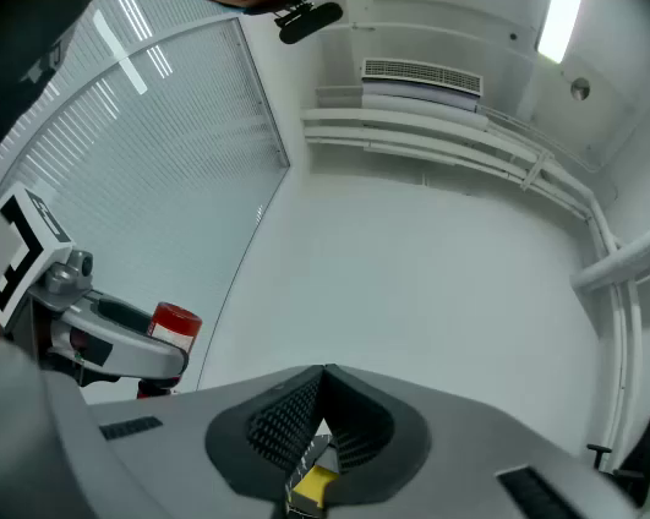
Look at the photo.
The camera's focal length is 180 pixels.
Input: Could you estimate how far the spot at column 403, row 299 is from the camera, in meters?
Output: About 1.103 m
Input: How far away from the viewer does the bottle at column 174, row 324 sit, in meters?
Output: About 0.135 m
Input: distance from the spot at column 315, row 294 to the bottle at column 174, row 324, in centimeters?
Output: About 107.3 cm
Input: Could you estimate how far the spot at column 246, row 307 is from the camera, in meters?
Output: About 1.081 m
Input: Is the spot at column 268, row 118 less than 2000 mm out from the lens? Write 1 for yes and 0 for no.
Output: 1
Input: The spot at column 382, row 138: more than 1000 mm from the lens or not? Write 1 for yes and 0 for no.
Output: 1
